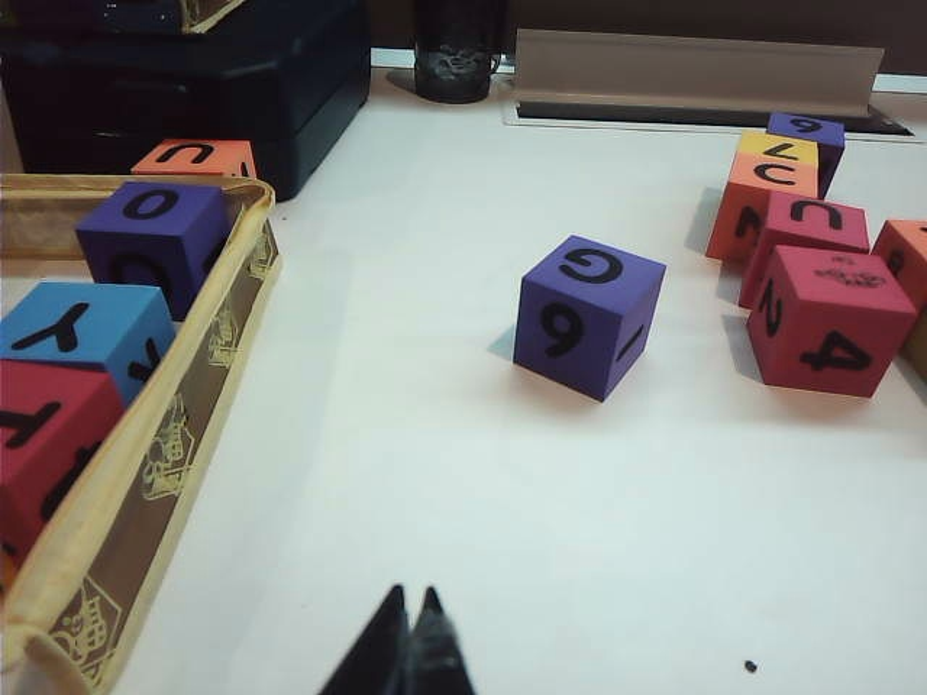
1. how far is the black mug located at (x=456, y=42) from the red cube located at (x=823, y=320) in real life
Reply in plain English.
The direct distance between the red cube located at (x=823, y=320) and the black mug located at (x=456, y=42) works out to 44 cm.
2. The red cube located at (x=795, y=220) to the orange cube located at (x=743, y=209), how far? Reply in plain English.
From the red cube located at (x=795, y=220) to the orange cube located at (x=743, y=209) it is 4 cm.
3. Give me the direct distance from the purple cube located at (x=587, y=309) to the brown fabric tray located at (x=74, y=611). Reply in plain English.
In the real scene, the purple cube located at (x=587, y=309) and the brown fabric tray located at (x=74, y=611) are separated by 21 cm, point to point.
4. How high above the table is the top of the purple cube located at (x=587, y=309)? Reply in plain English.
Measured up from the table, the highest point of the purple cube located at (x=587, y=309) is at 5 cm.
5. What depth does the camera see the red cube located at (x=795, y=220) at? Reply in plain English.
The distance between the lens and the red cube located at (x=795, y=220) is 35 cm.
